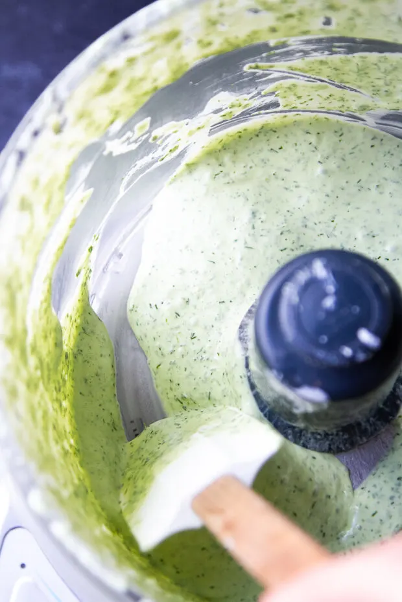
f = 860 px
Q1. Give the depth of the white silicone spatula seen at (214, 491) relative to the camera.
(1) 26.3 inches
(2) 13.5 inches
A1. (2)

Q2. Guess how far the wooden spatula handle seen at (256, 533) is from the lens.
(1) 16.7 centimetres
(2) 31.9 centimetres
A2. (2)

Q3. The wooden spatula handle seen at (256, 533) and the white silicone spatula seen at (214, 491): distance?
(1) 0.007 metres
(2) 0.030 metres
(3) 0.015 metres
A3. (2)

